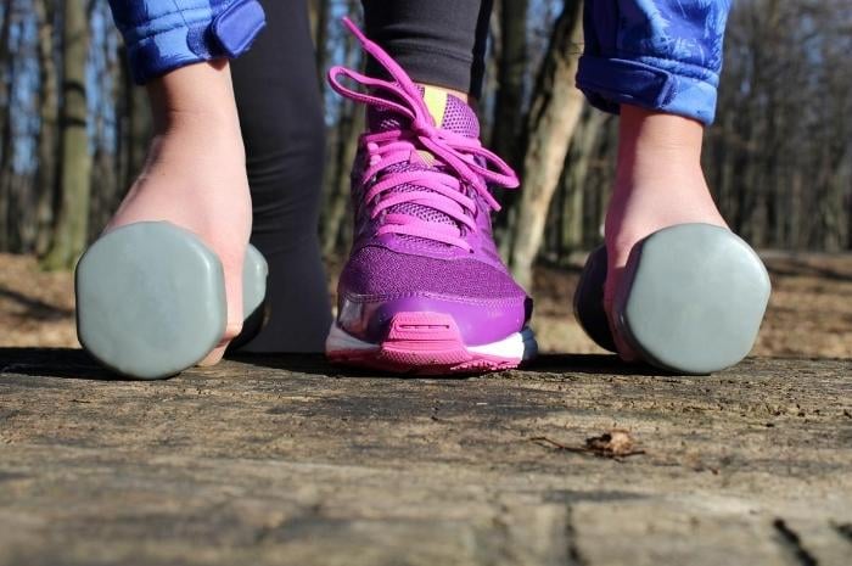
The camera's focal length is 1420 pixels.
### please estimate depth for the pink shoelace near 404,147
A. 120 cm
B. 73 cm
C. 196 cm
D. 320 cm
B. 73 cm

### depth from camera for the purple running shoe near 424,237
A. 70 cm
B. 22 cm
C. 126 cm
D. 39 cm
A. 70 cm

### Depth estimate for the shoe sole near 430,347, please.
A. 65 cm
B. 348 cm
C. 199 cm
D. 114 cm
A. 65 cm

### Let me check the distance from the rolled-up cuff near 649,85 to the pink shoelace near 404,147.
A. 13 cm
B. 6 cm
A. 13 cm

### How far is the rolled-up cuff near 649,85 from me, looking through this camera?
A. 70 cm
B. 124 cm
A. 70 cm

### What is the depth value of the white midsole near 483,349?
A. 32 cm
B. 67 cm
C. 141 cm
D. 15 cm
B. 67 cm

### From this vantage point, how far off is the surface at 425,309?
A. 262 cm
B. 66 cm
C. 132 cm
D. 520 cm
B. 66 cm

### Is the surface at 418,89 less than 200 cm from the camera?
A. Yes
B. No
A. Yes

